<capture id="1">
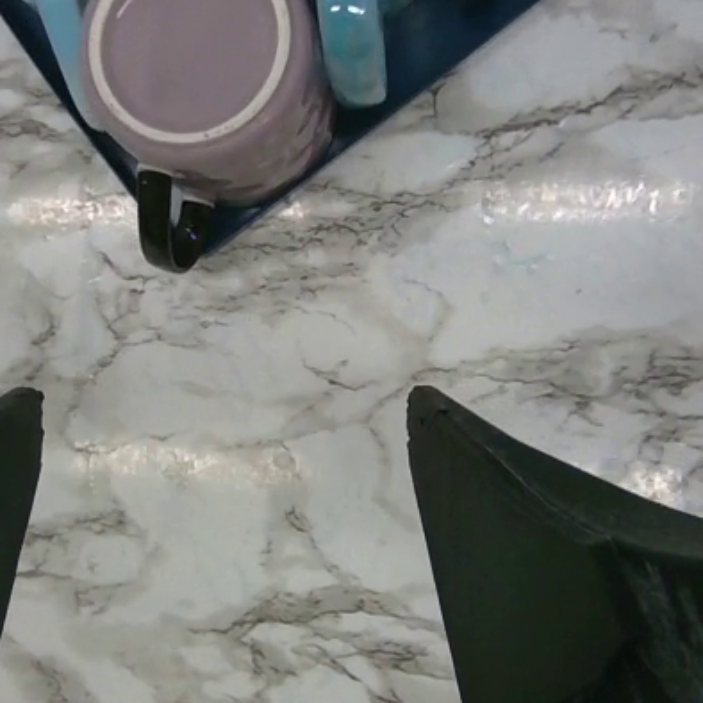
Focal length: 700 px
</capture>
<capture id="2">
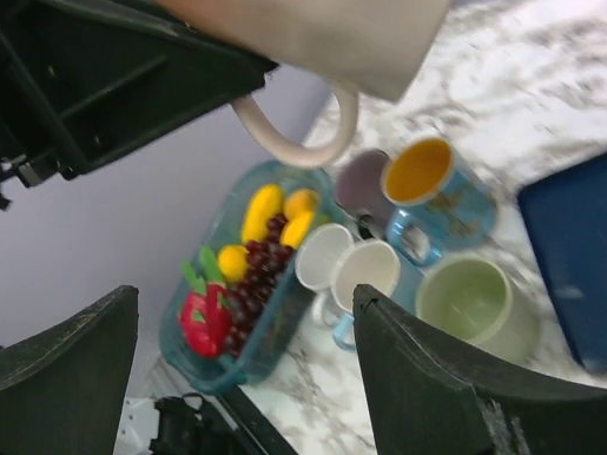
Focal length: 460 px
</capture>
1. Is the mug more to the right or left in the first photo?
left
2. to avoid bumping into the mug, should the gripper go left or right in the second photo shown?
left
